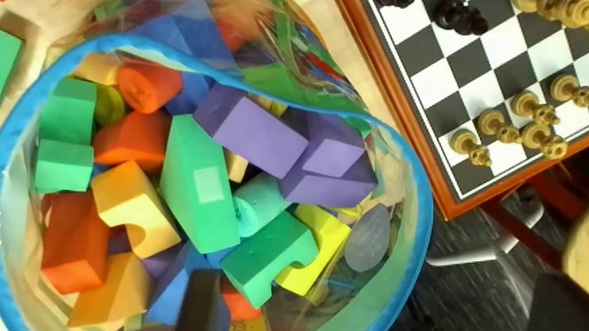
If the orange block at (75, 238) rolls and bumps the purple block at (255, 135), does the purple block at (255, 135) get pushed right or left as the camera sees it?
right
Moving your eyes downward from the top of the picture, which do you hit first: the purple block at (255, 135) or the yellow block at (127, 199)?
the purple block
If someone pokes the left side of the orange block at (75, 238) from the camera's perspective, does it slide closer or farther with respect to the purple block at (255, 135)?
closer
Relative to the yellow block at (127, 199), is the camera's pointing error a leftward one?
no
